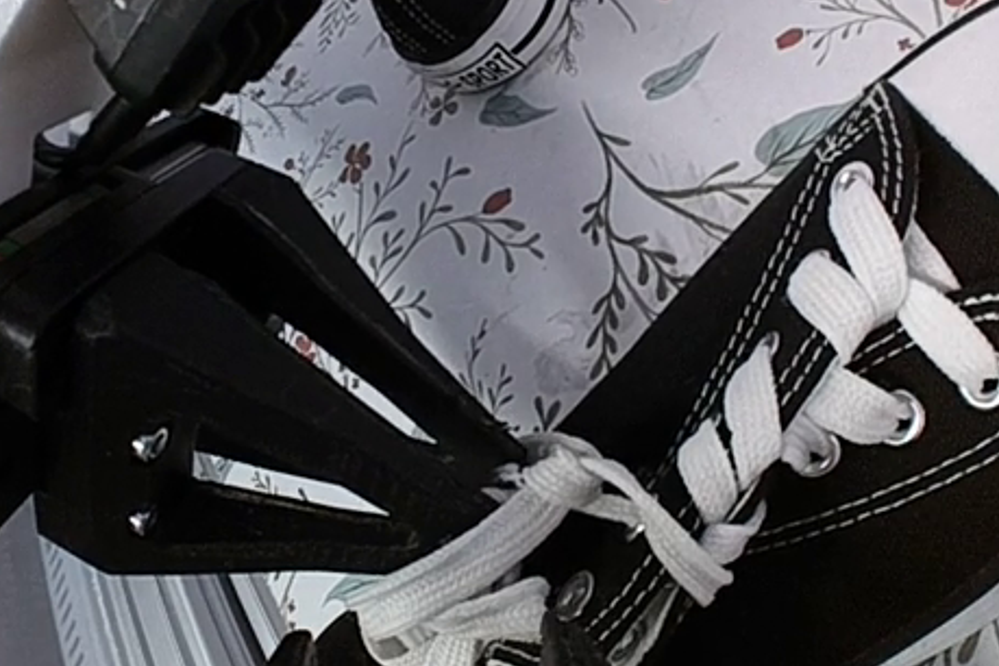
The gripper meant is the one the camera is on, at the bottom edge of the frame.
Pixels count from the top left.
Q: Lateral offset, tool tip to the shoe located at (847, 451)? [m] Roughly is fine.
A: For the shoe located at (847, 451): 0.07 m to the right.
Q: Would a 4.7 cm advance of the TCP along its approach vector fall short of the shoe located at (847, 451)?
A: no
